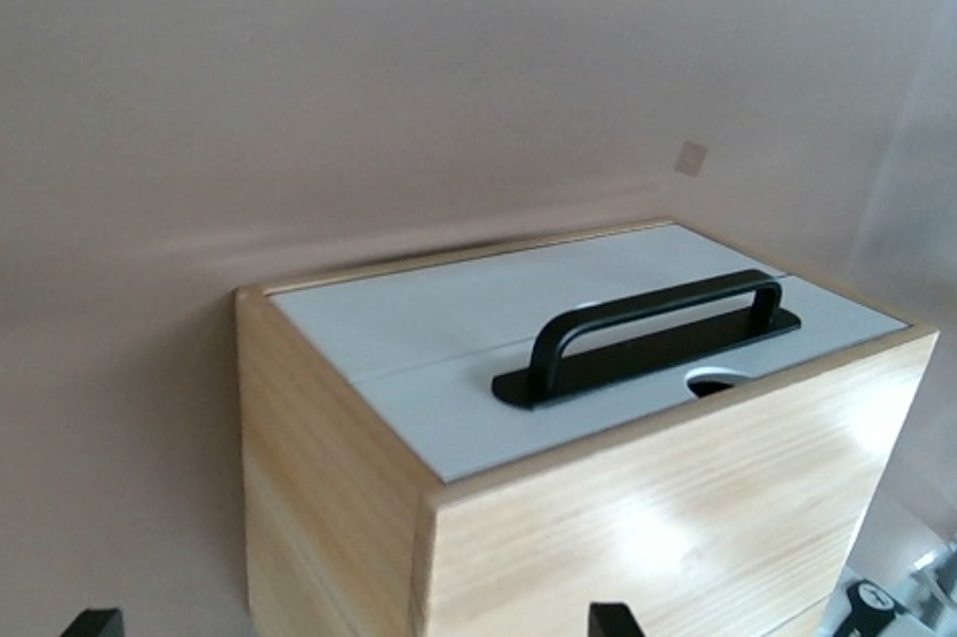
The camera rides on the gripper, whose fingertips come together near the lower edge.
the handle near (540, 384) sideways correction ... 68 millimeters to the right
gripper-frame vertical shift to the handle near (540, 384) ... 19 millimeters up
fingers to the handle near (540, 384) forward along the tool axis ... 186 millimeters
